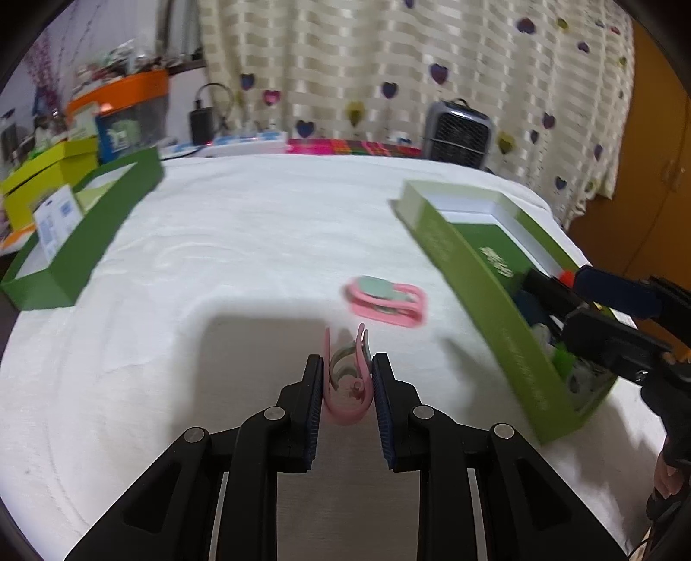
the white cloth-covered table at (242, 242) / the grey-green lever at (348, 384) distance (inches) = 5.6
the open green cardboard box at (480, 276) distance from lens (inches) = 6.3
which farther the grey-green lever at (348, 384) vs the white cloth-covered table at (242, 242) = white cloth-covered table
